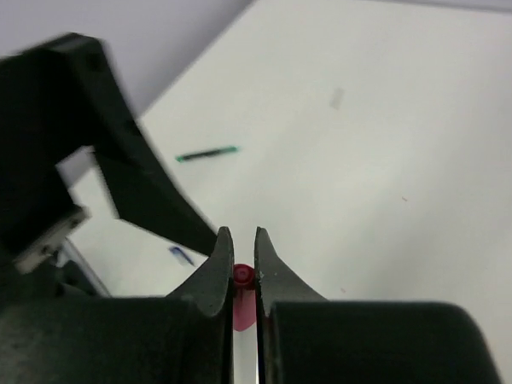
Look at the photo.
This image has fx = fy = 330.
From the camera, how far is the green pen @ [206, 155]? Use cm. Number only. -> 57.2
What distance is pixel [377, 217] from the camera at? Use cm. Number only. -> 41.6
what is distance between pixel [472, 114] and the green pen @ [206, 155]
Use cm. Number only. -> 39.6
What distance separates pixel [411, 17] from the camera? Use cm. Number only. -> 58.0
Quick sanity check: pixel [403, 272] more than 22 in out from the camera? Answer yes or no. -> no
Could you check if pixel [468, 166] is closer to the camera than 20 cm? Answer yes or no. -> no
